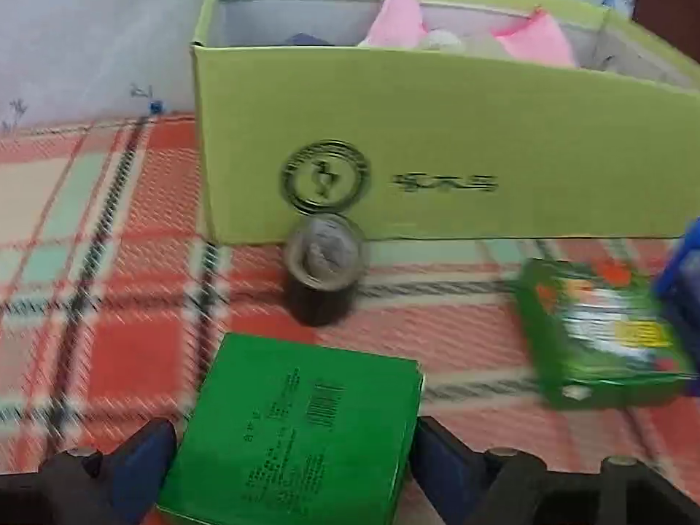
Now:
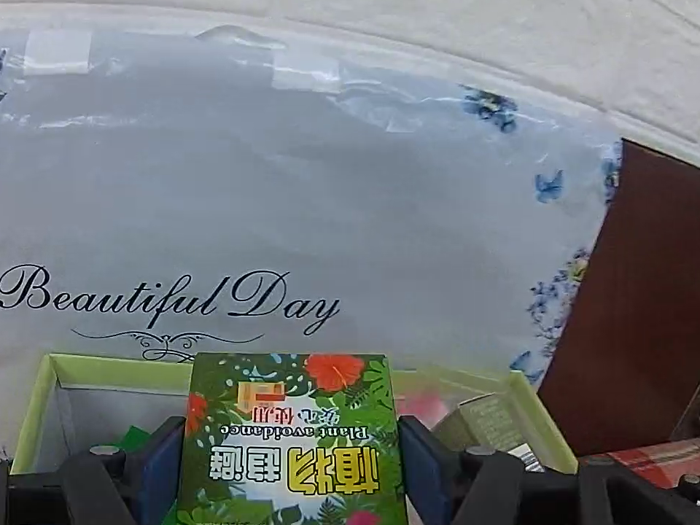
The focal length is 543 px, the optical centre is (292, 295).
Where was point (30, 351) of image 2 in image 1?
out of view
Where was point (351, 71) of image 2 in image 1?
out of view
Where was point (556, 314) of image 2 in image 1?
out of view
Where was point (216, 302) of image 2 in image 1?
out of view
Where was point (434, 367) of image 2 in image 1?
out of view
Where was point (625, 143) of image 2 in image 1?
out of view
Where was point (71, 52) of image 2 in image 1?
out of view
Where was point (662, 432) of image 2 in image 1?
out of view
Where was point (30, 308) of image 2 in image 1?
out of view
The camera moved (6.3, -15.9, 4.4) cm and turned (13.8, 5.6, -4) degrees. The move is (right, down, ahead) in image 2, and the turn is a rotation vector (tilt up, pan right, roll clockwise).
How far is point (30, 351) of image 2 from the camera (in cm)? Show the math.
Same point in image 1: out of view, so can't triangulate
Depth ≈ 26.4 cm
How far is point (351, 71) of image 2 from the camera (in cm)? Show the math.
Same point in image 1: out of view, so can't triangulate
Depth ≈ 22.5 cm
